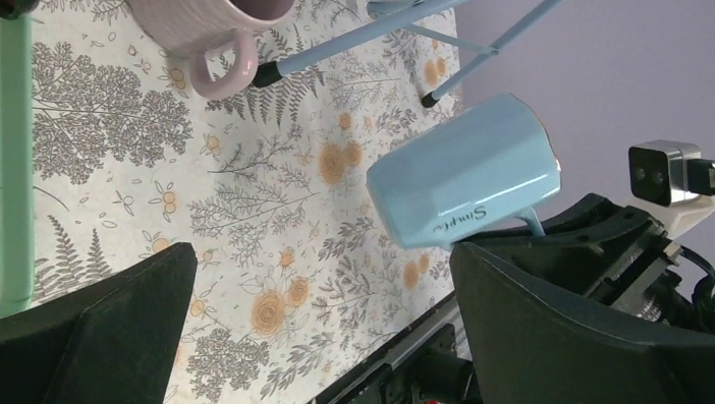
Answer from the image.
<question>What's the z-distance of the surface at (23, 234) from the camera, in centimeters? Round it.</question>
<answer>24 cm</answer>
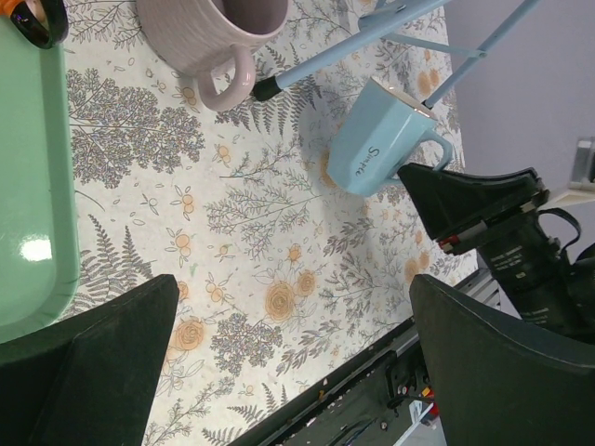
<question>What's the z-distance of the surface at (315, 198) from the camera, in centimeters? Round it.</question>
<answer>46 cm</answer>
